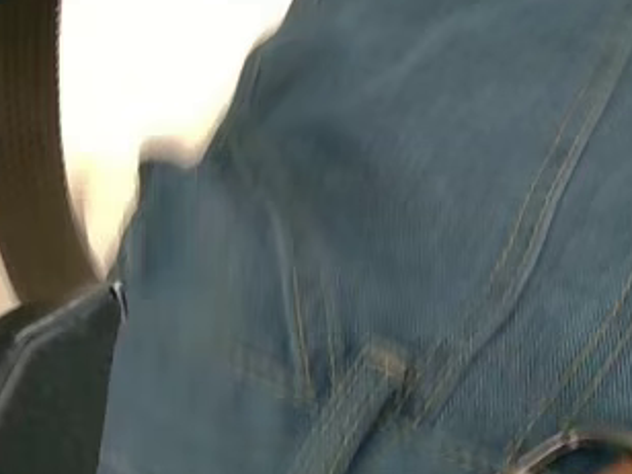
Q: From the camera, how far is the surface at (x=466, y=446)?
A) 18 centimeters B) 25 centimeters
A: A)
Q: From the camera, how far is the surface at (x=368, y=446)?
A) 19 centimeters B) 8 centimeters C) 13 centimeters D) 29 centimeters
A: A)
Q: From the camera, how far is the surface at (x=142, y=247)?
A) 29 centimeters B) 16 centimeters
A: A)
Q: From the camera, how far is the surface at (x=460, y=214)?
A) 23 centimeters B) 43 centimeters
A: A)
